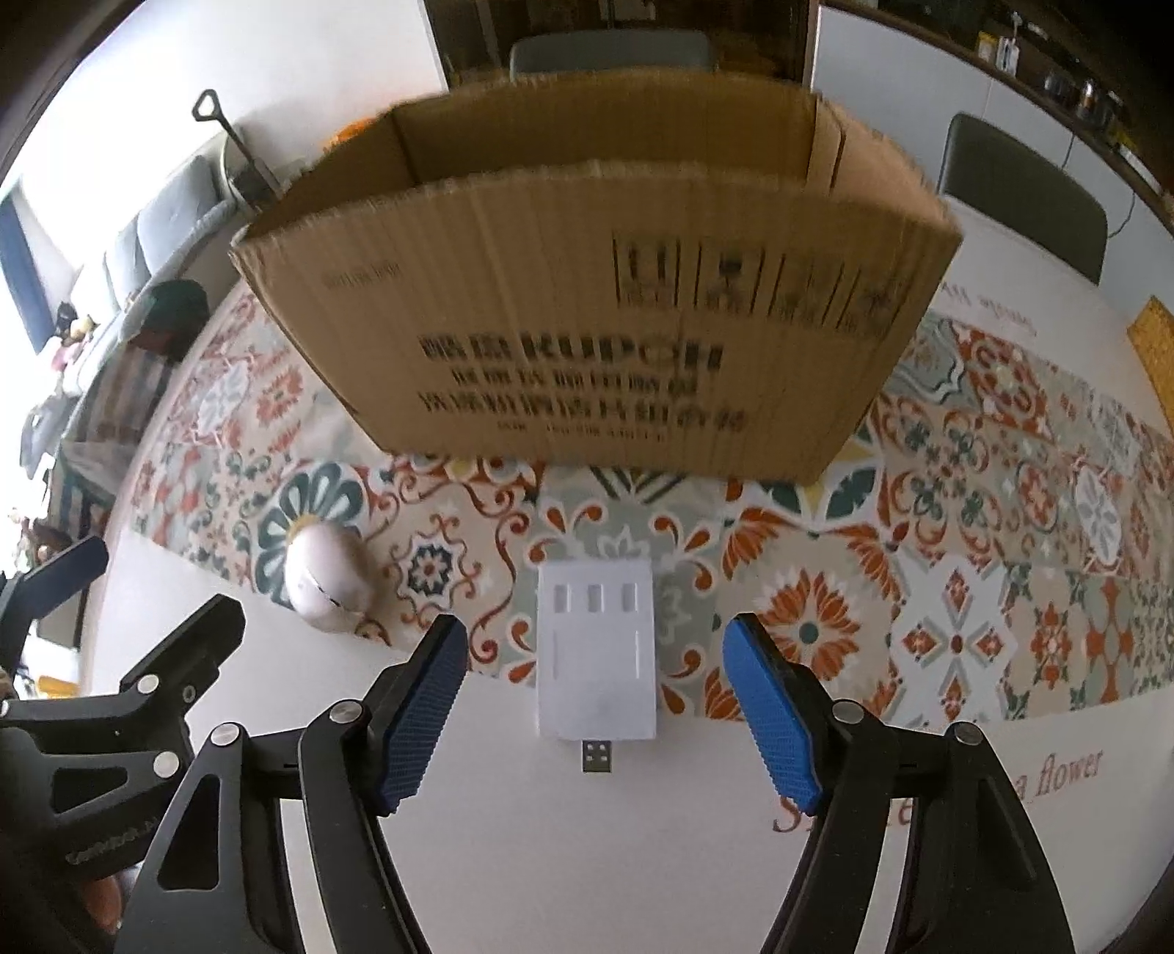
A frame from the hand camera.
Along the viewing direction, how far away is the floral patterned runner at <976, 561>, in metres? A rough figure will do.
about 0.18 metres
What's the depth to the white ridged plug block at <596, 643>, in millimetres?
about 174 millimetres
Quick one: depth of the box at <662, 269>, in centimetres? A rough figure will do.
about 11 centimetres
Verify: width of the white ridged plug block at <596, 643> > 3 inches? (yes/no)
no
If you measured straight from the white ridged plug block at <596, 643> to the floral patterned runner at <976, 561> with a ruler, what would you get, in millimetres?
about 210 millimetres
